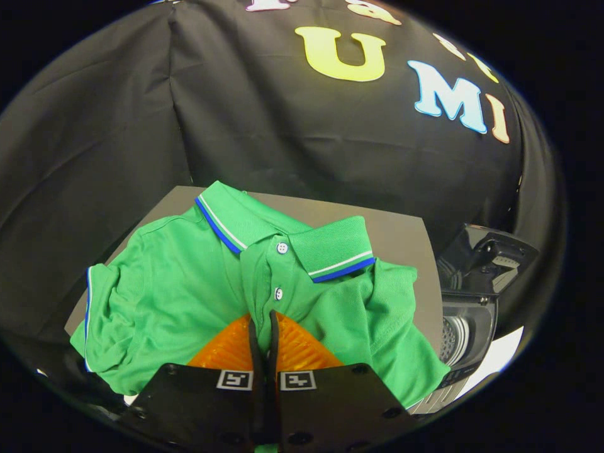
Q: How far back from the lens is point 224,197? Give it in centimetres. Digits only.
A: 21.6
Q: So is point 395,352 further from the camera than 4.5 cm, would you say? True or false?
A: True
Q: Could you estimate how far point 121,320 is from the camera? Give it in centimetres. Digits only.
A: 11.3
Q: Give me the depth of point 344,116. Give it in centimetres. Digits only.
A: 61.6
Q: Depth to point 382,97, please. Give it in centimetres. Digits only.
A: 54.7
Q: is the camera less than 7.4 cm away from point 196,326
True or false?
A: False
